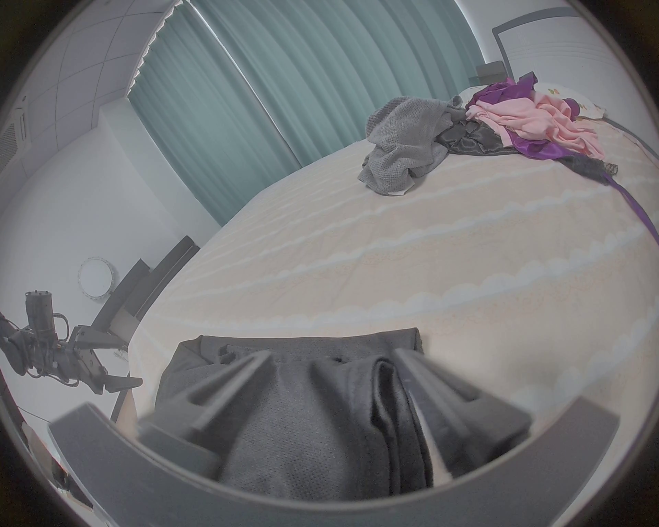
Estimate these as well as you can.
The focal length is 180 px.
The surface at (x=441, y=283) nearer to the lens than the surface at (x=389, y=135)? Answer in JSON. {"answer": true}
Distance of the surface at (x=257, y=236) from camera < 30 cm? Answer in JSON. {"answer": false}
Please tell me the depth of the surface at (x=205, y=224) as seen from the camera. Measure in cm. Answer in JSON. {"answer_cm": 216.6}
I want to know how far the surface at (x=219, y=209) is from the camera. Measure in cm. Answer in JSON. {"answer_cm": 213.2}
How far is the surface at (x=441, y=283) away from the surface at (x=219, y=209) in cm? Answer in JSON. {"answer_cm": 266.9}
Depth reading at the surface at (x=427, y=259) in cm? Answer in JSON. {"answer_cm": 14.0}
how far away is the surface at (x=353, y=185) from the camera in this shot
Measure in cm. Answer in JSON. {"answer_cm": 35.9}
